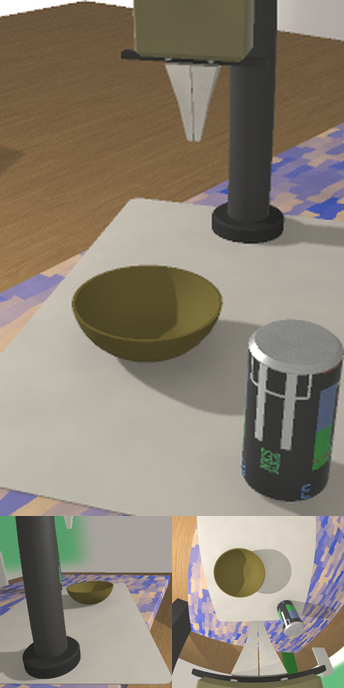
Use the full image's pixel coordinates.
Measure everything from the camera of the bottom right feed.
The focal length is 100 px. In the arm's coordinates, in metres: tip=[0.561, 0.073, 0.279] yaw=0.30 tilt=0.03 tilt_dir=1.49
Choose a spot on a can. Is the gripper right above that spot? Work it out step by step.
Can: pixel (289, 618)
Where the gripper would land: (255, 572)
Gap right in the picture ≈ 0.096 m
Gap up in the picture ≈ -0.110 m
Picture right, in the arm's axes = (cos(yaw), sin(yaw)) = (cos(0.30), sin(0.30)) = (0.955, 0.296)
Picture up, in the arm's axes = (-sin(yaw), cos(yaw)) = (-0.296, 0.955)
Move = gap right × picture right + gap up × picture up = 0.096 × (0.955, 0.296) + (-0.110) × (-0.296, 0.955) = (0.124, -0.077) m
Goal = tip + move = (0.561, 0.073) + (0.124, -0.077) = (0.685, -0.004) m
Distance to move = √(0.124² + (-0.077)²) = 0.146 m
Lined up (within 0.02 m)? 0.146 ≥ 0.02, so no
